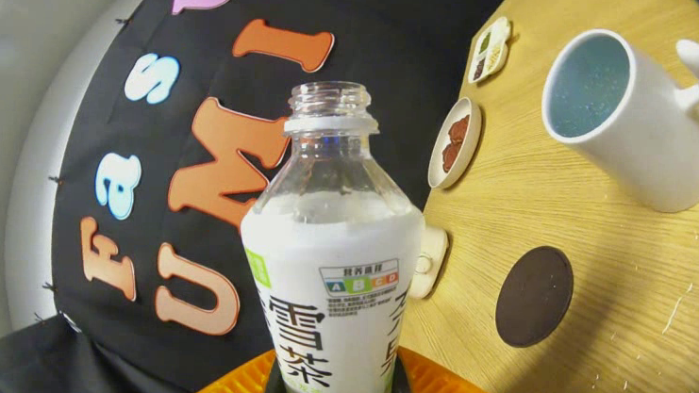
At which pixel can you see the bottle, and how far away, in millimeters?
(330, 282), 77 millimeters

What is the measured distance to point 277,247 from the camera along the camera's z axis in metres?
0.076

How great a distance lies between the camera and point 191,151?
30.53 inches

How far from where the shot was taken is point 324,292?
7.8cm

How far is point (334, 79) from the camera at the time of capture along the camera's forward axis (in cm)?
75.9

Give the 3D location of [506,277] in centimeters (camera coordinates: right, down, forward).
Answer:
(14.8, 8.4, 25.5)

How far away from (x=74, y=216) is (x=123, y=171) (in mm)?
376

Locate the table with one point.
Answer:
[633,320]

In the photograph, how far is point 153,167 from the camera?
0.789 metres

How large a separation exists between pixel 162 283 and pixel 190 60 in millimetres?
802

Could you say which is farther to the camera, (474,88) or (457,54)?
(457,54)

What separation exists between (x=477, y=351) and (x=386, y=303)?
224mm

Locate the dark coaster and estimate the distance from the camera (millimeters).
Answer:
(535, 297), 201 millimeters

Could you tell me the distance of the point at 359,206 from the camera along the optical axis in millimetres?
81

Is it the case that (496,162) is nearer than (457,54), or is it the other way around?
(496,162)

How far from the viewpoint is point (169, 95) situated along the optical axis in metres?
0.797

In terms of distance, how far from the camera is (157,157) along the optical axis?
789mm

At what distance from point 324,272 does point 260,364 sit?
80 mm

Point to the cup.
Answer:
(626, 119)

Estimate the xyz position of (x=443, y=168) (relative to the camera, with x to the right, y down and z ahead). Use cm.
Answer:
(18.1, -6.4, 57.5)
